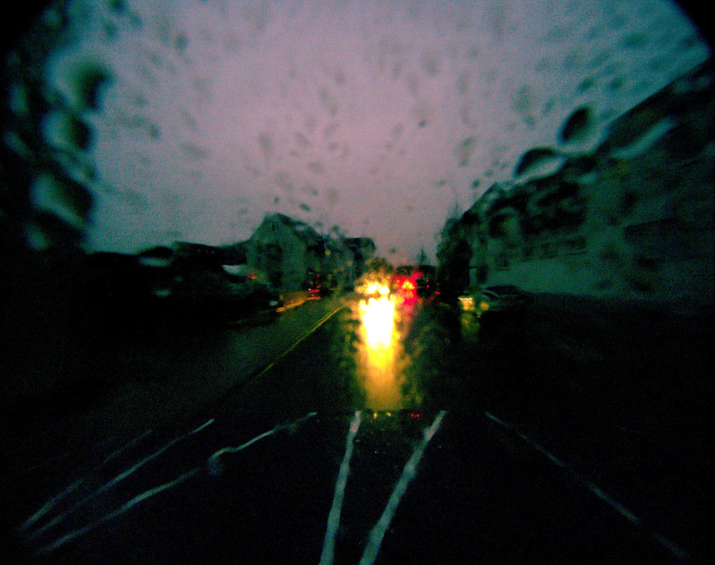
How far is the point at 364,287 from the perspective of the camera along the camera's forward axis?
57.9 metres

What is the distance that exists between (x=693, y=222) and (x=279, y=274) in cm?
3937

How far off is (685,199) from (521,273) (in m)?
8.69

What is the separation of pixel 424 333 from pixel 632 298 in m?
7.87

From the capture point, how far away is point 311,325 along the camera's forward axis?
10.2 meters

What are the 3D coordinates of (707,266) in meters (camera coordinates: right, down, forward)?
(9.77, -0.54, 7.05)

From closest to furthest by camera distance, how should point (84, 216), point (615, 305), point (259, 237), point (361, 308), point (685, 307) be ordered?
point (84, 216)
point (685, 307)
point (615, 305)
point (361, 308)
point (259, 237)

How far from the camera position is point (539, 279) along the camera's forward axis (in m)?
14.2

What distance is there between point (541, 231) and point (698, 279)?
276 inches

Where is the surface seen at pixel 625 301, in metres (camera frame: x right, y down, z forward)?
(9.92, 0.62, 9.34)

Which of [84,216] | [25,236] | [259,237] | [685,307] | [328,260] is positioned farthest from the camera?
[328,260]

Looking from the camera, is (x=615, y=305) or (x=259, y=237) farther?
(x=259, y=237)

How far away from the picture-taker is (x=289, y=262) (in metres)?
39.2

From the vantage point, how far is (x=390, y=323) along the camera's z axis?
1020cm

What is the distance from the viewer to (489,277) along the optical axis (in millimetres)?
20444

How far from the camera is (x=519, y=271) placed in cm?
1618

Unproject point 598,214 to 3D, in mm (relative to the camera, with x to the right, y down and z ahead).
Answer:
(9941, -2921, 10407)

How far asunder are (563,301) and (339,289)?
3847cm

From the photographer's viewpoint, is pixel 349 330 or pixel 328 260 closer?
pixel 349 330

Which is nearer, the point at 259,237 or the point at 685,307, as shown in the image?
the point at 685,307

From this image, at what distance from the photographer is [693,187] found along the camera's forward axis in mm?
7298

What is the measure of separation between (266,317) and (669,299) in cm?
1453

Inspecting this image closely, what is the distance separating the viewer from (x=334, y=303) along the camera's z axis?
21102 mm
